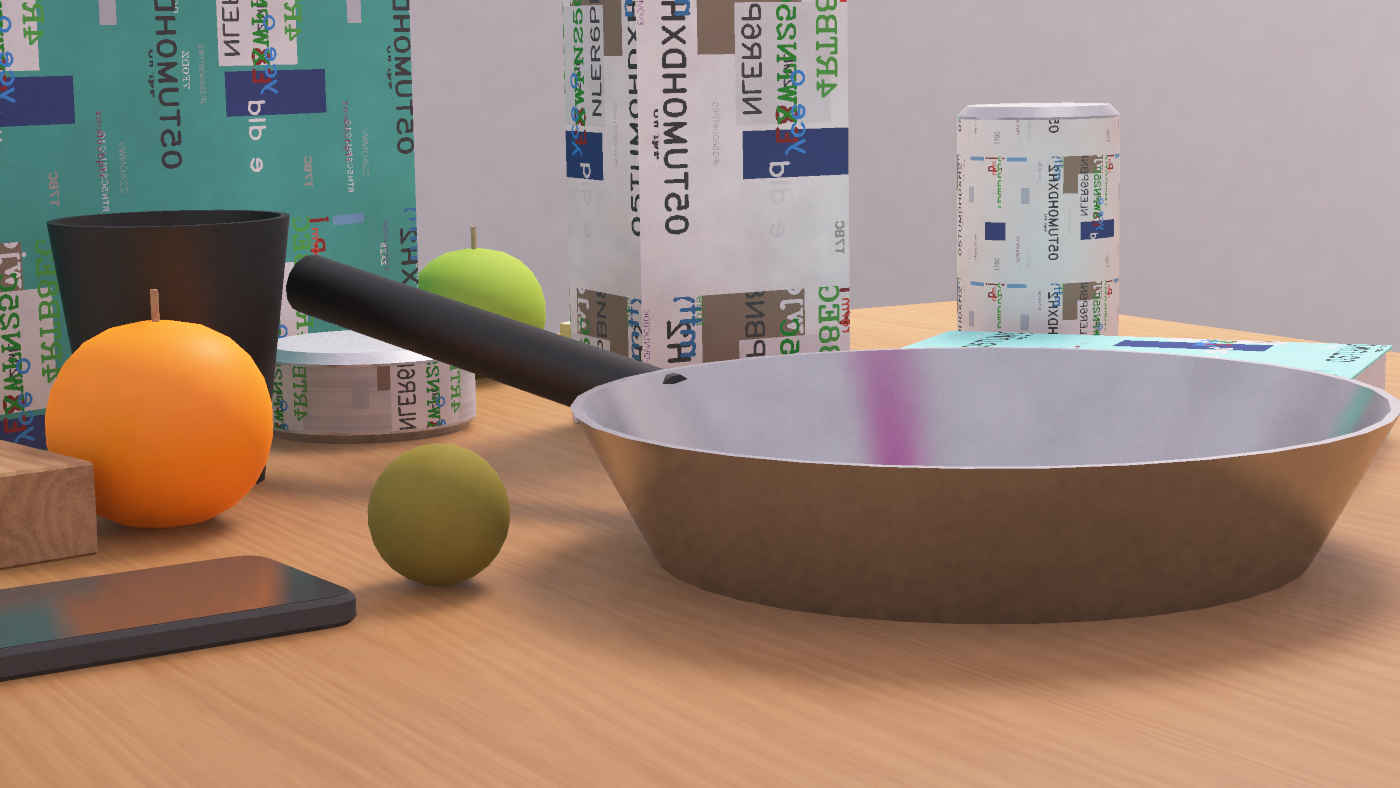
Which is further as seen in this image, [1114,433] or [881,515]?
[1114,433]

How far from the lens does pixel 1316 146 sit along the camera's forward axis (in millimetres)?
3605

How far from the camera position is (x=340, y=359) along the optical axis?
931mm

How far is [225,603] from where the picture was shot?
0.64 m

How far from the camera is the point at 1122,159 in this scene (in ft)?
12.59

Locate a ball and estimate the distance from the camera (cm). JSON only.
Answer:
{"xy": [438, 514], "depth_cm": 66.9}

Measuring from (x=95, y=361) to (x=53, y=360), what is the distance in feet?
0.61

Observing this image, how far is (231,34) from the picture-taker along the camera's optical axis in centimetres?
98.7

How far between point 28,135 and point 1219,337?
596mm

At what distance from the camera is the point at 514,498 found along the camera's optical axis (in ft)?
2.69

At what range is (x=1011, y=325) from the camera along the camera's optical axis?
985mm

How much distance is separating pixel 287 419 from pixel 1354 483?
43.2 centimetres

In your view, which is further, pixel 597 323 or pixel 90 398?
pixel 597 323

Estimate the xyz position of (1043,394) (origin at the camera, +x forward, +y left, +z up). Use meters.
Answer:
(0.826, -0.116, 0.000)

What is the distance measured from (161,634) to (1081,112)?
491mm

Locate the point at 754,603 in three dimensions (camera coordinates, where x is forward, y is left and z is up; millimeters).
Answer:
(662, -15, -56)

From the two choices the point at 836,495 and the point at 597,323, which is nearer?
the point at 836,495

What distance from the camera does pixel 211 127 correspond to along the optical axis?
98.3cm
